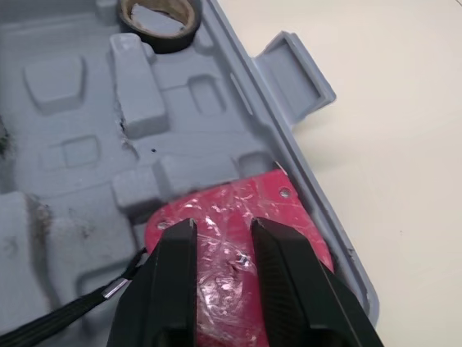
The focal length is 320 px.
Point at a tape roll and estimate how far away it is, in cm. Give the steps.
Position in the image: (159, 41)
Edge pixels: (124, 27), (199, 27)
Size in pixels = 199 - 124 = 75 px
Physical size: about 3.7 cm
Distance = focal length * physical size / size in pixels = 320 * 3.7 / 75 = 15.8 cm
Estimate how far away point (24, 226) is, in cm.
10.6
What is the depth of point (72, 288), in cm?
10.9
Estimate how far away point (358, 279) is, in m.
0.105
